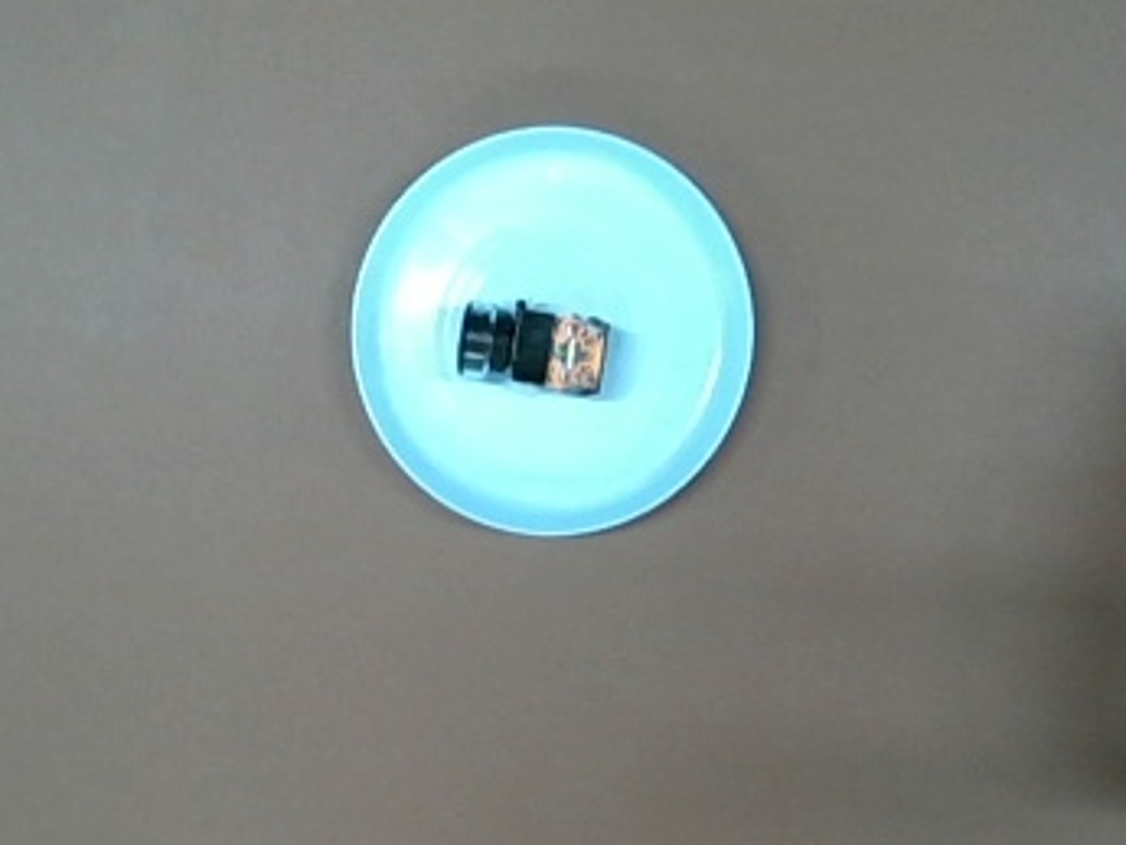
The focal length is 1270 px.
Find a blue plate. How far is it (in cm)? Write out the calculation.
Pixel: (559, 216)
Endpoints: (553, 128), (553, 533)
Apparent span = 533 − 128 = 405 px
True span ≈ 18.4 cm
Distance from the camera = focal length × true span ÷ apparent span = 1270 × 18.4 ÷ 405 = 57.7 cm
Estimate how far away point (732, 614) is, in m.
0.619
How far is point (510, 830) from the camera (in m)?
0.640
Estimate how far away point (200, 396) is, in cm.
61.1
